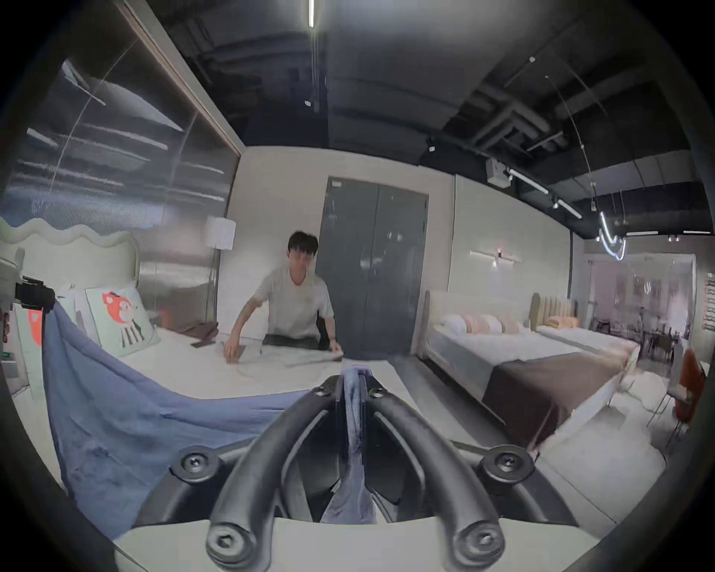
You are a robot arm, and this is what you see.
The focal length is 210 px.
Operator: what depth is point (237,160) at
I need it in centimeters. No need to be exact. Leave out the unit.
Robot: 238
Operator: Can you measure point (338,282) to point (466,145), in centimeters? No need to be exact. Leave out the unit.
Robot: 237
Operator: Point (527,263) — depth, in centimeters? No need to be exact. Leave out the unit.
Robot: 303
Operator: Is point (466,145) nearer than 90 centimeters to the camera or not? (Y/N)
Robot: N
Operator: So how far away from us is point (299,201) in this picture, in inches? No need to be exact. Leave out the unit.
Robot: 101
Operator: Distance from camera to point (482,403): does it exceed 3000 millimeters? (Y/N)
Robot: N
